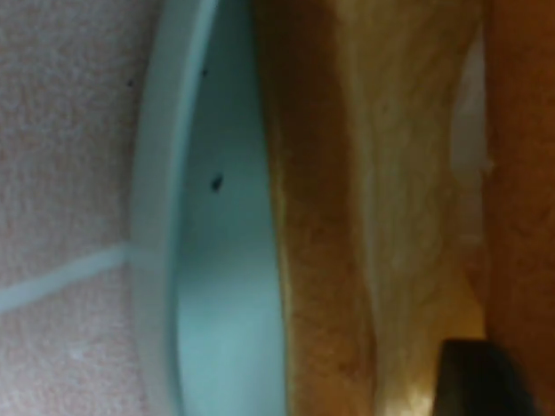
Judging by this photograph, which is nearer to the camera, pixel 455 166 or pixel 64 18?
pixel 64 18

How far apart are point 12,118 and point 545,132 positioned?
2.58 inches

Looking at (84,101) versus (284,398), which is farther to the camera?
(284,398)

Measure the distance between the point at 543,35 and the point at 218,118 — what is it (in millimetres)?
42

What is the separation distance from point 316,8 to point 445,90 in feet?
0.074

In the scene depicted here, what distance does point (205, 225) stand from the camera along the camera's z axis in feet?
0.344

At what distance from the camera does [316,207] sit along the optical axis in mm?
106

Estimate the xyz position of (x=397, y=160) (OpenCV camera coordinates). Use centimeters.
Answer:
(1.5, -0.6, 10.3)

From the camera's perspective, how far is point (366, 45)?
0.096 meters

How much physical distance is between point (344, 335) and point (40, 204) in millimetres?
44

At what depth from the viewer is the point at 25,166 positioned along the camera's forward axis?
9.1 cm

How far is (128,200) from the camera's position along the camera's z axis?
0.334ft

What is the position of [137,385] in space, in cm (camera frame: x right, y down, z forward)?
(-1.9, 2.4, 10.9)

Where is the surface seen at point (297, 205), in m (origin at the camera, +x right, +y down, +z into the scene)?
(0.003, 0.000, 0.108)

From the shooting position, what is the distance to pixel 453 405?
0.098 m

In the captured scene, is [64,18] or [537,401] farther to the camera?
[537,401]

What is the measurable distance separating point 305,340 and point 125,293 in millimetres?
28

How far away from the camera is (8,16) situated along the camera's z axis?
0.283ft

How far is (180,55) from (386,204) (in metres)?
0.034

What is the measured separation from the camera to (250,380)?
116 mm

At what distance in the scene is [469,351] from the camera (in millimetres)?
109
